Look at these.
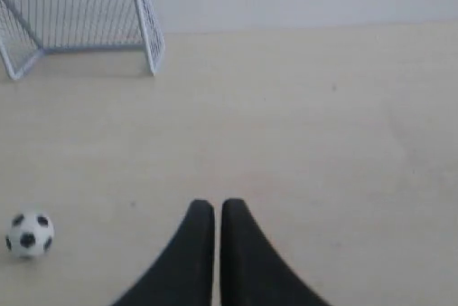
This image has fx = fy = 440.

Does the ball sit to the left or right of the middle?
Left.
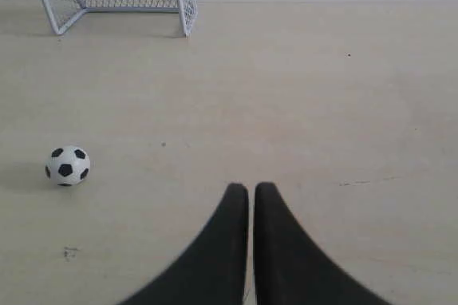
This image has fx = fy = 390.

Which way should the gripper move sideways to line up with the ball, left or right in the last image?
Left.
